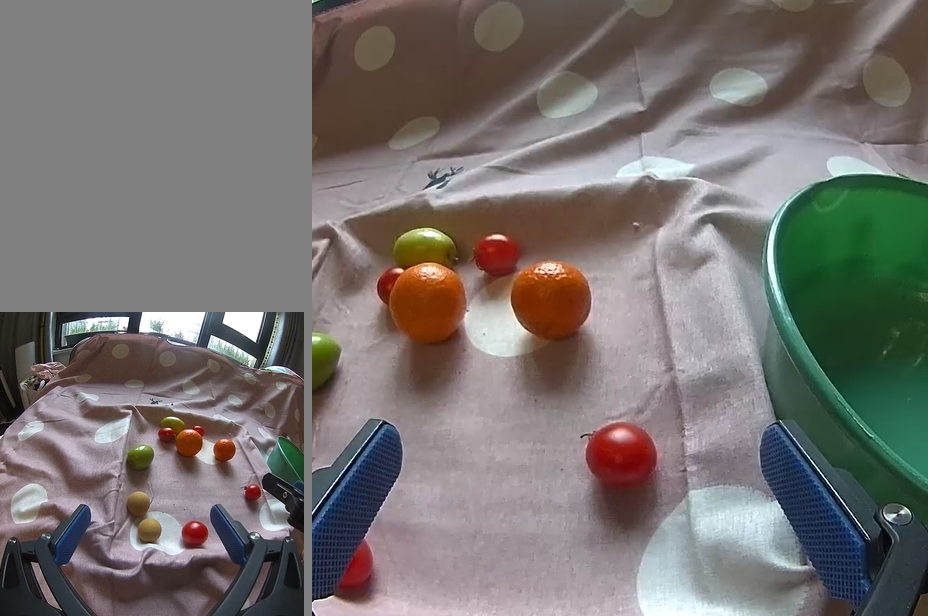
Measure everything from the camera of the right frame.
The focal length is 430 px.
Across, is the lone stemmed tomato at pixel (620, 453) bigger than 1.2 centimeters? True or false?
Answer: true
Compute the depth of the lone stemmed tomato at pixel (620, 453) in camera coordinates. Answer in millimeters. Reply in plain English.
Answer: The depth of the lone stemmed tomato at pixel (620, 453) is 161 millimeters.
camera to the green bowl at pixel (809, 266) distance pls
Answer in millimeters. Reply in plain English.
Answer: From the viewpoint of this photo, the green bowl at pixel (809, 266) is 215 millimeters away.
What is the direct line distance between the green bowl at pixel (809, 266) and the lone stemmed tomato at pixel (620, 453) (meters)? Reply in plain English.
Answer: Measured in 3D, the distance from the green bowl at pixel (809, 266) to the lone stemmed tomato at pixel (620, 453) is 0.145 meters.
